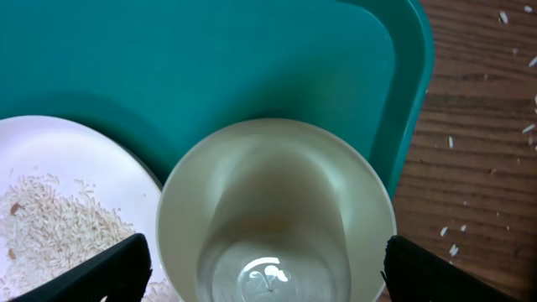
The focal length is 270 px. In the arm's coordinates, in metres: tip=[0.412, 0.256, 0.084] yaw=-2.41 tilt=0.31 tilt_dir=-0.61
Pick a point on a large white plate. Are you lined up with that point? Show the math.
Large white plate: at (49, 146)
Going straight down, the gripper lands at: (265, 249)
Error right in the image ≈ -0.153 m
Error up in the image ≈ 0.026 m
Image right, in the arm's axes = (cos(yaw), sin(yaw)) = (cos(-2.41), sin(-2.41)) = (-0.744, -0.668)
Image up, in the arm's axes = (-sin(yaw), cos(yaw)) = (0.668, -0.744)
Move = error right × image right + error up × image up = -0.153 × (-0.744, -0.668) + 0.026 × (0.668, -0.744) = (0.131, 0.083) m
Target = tip + move = (0.412, 0.256) + (0.131, 0.083) = (0.543, 0.339) m
Distance to move = √(0.131² + 0.083²) = 0.155 m
Lined up (within 0.02 m)? 0.155 ≥ 0.02, so no
